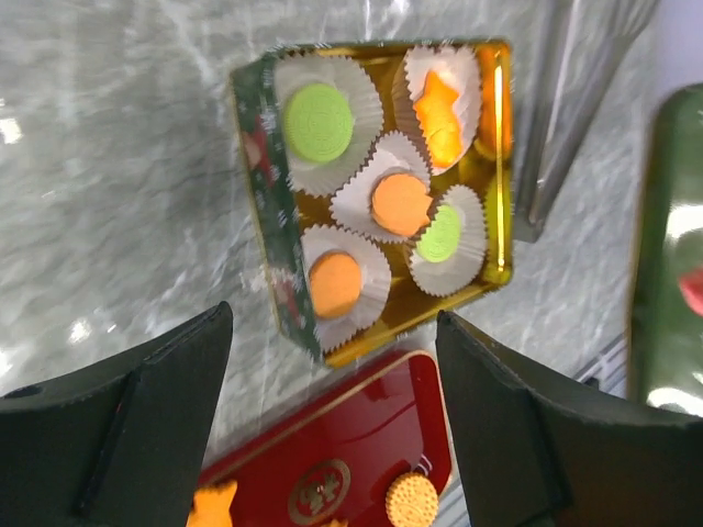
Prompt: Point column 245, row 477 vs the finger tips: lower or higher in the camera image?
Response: In the camera image, point column 245, row 477 appears lower than the finger tips.

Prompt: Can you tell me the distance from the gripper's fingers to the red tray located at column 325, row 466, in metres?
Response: 0.223 m from the fingertips.

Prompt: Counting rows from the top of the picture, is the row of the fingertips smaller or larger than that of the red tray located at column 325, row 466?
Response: The row number is smaller for the fingertips.

